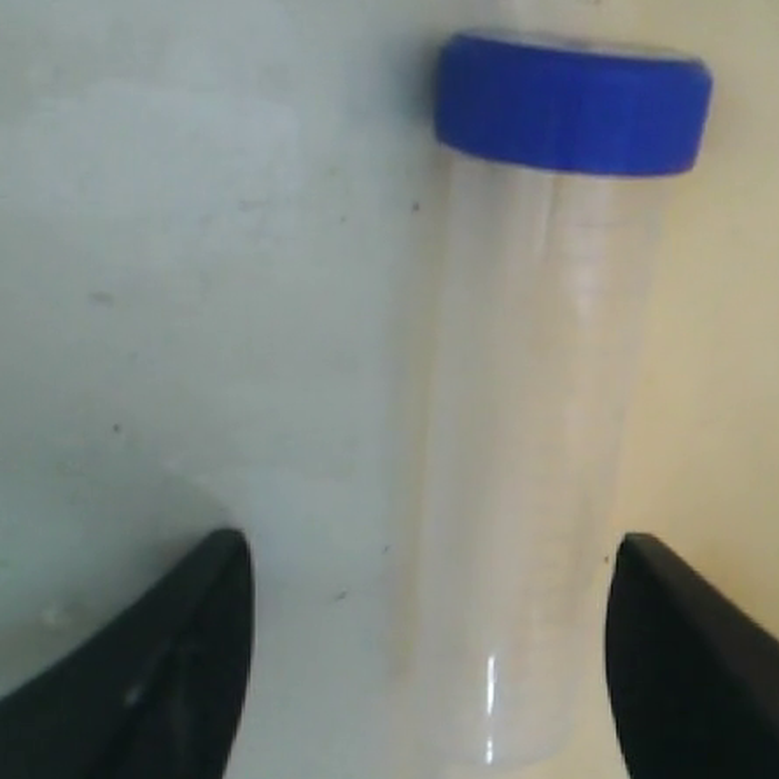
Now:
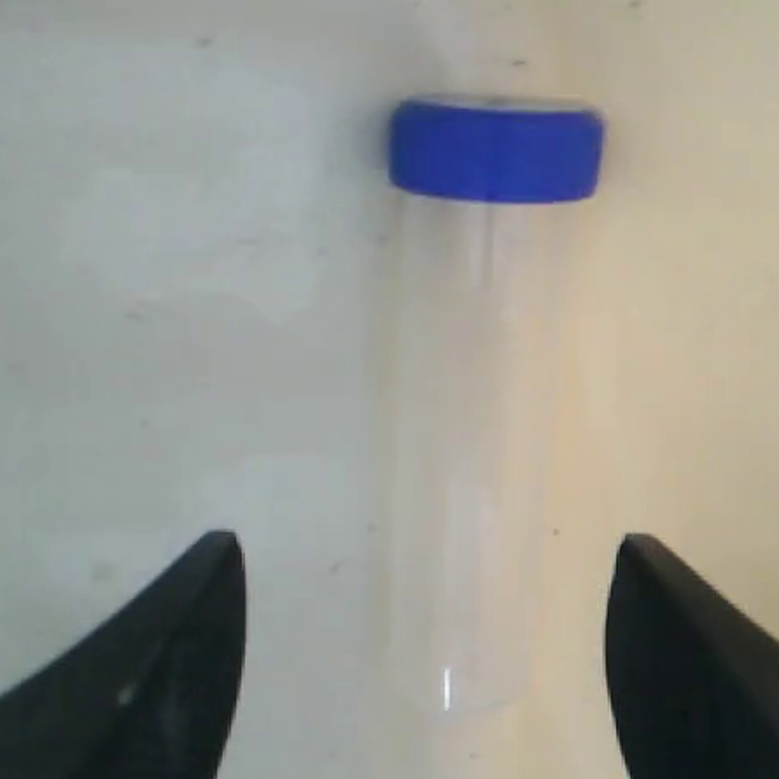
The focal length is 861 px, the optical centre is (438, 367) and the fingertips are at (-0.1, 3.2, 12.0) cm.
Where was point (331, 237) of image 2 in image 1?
[354, 202]
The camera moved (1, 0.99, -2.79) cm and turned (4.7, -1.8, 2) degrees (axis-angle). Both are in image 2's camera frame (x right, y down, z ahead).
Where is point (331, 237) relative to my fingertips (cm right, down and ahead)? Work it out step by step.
Match in image 1: (354, 202)
Lens distortion: small
Corrected for the turn = (354, 202) rotated by (-4.7, 1.8, -2) degrees = (378, 277)
Shift in x = 378 - 331 = 47 px
Pixels from centre = 378 - 438 = -60 px
Depth = (focal length × move right - pixels from centre × move ahead) / shift = (861 × 1 - (-60) × (-2.79)) / 47 = (861 - 167.4) / 47 = 693.6 / 47 = 14.8 cm
Right of the camera = (x - centre x) × depth / focal length = (331 - 438) × 14.8 / 861 = -1.8 cm
Down from the camera = (y - centre y) × depth / focal length = (237 - 367) × 14.8 / 861 = -2.2 cm
Offset = (right, down, depth) - fingertips = (-1.8, -2.2, 14.8) - (-0.1, 3.2, 12.0) = (-1.7, -5.4, 2.8) cm
Between the fingers? no
